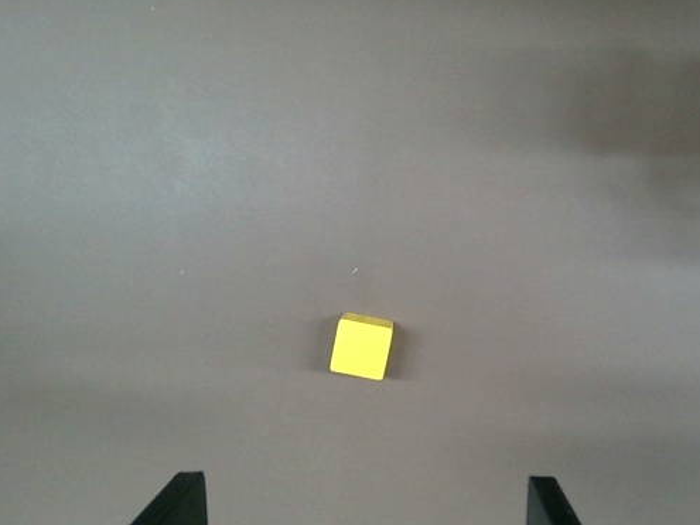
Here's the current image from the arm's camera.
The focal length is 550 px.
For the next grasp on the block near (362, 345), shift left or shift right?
left

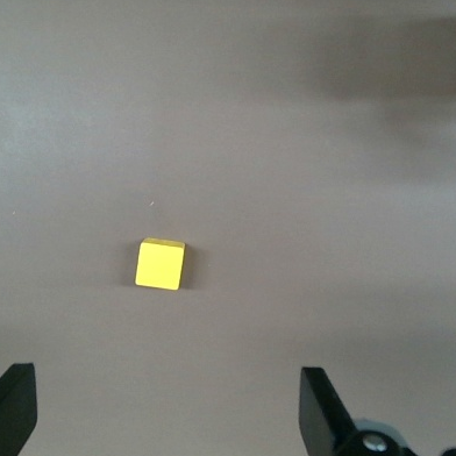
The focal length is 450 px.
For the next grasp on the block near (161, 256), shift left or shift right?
left

